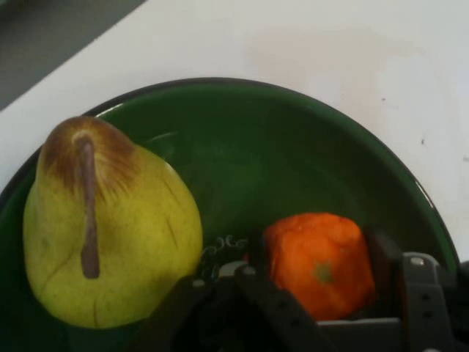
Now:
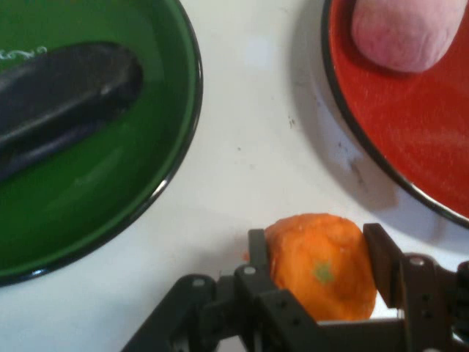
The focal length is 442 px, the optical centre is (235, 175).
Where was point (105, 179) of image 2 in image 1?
out of view
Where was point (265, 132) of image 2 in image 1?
out of view
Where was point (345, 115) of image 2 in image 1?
out of view
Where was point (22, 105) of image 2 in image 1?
out of view
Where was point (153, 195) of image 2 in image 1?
out of view
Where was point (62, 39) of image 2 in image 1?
hidden
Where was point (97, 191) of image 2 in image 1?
out of view
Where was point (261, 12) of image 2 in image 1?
out of view
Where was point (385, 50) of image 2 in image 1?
out of view
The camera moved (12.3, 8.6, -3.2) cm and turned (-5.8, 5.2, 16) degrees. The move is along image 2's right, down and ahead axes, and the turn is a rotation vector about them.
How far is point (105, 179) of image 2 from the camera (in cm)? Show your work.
Same point in image 1: out of view, so can't triangulate
Estimated depth ≈ 24.6 cm
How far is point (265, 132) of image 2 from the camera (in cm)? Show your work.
Same point in image 1: out of view, so can't triangulate
Estimated depth ≈ 27.8 cm
